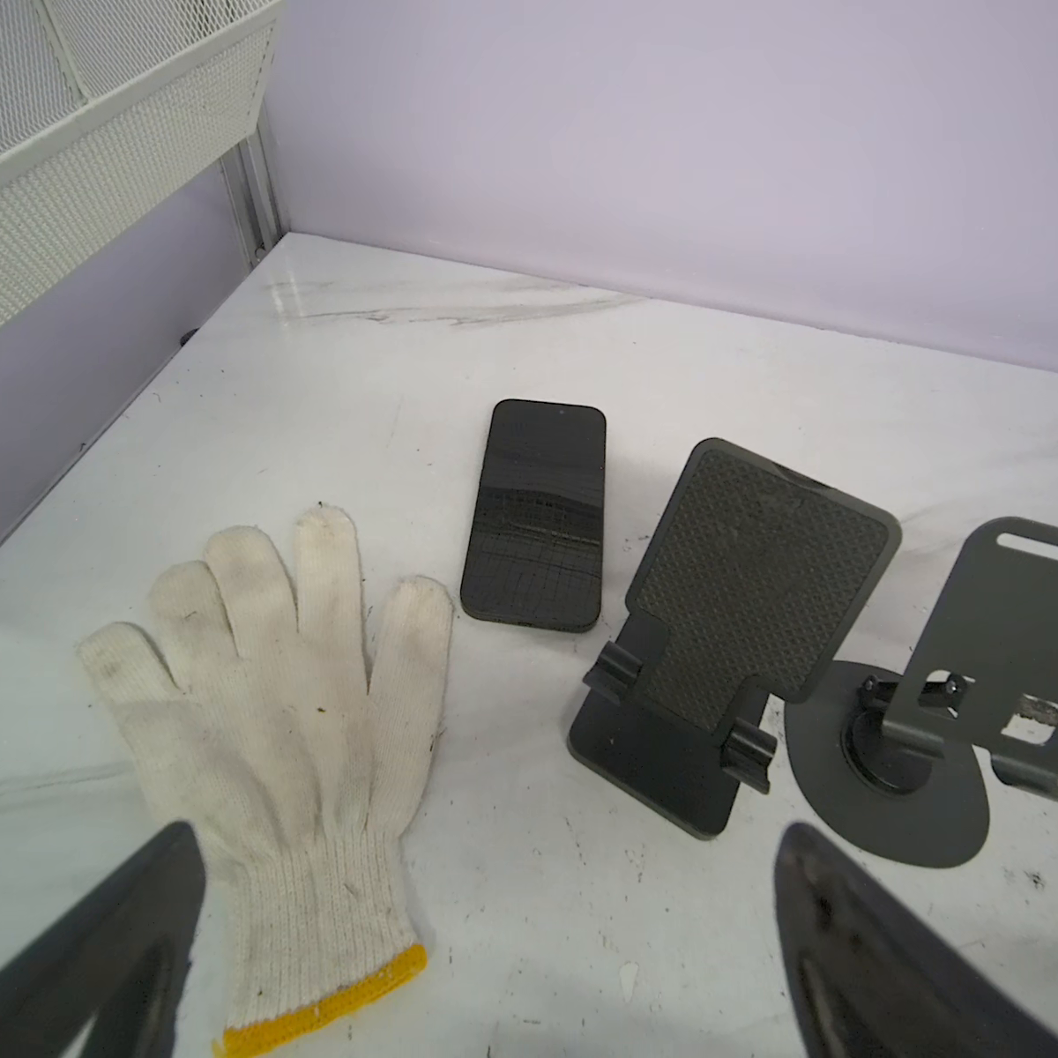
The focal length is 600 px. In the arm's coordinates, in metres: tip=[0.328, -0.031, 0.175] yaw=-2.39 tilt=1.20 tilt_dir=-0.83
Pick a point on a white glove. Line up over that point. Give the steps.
White glove: pixel (286, 733)
Going straight down, the gripper lands at: (482, 986)
Offset right in the image ≈ -0.086 m
Offset up in the image ≈ 0.082 m
Image right, in the arm's axes = (cos(yaw), sin(yaw)) = (cos(-2.39), sin(-2.39)) = (-0.731, -0.683)
Image up, in the arm's axes = (-sin(yaw), cos(yaw)) = (0.683, -0.731)
Move = offset right × image right + offset up × image up = -0.086 × (-0.731, -0.683) + 0.082 × (0.683, -0.731) = (0.119, -0.001) m
Goal = tip + move = (0.328, -0.031) + (0.119, -0.001) = (0.447, -0.032) m
Length of the move = √(0.119² + (-0.001)²) = 0.119 m
Already lined up (within 0.02 m)? 0.119 ≥ 0.02, so no
